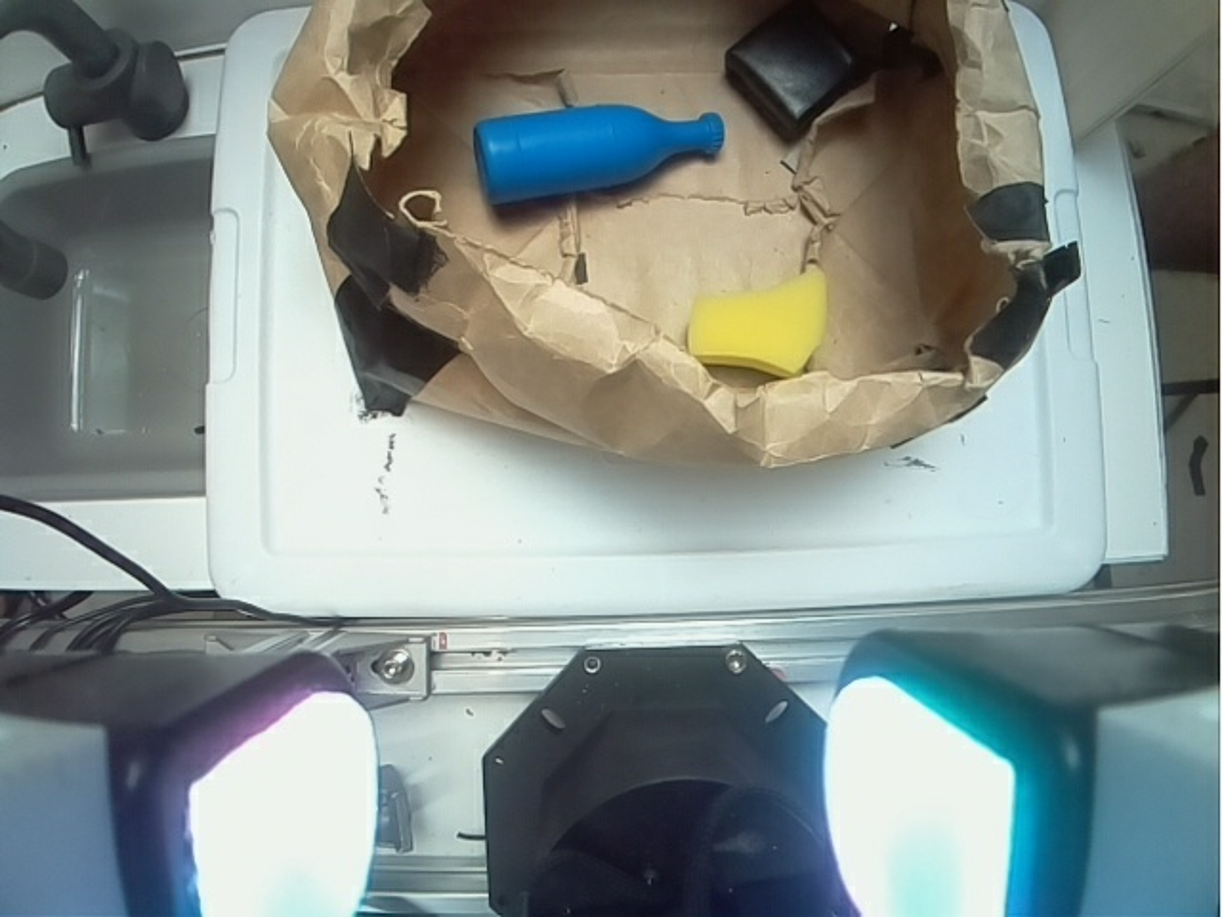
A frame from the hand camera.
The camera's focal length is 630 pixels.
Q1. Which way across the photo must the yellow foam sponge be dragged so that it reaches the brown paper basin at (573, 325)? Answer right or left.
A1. Left.

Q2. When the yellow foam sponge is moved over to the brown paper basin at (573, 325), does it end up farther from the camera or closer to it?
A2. Closer.

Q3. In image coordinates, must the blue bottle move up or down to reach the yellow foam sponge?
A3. Down.

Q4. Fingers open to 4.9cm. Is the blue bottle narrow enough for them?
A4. Yes.

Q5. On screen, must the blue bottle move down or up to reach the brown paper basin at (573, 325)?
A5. Down.

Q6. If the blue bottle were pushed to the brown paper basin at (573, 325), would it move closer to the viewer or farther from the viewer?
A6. Closer.

